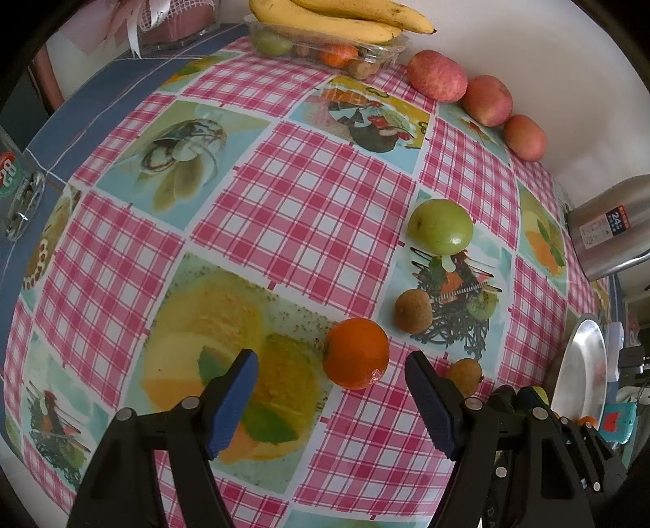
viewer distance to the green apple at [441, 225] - 14.0 cm
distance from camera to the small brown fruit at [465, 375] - 13.2 cm
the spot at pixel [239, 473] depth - 10.9 cm
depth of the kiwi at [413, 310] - 13.5 cm
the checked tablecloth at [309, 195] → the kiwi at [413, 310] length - 9.9 cm
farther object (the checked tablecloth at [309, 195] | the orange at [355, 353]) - the checked tablecloth
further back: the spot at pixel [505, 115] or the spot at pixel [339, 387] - the spot at pixel [505, 115]
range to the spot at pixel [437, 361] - 15.1 cm
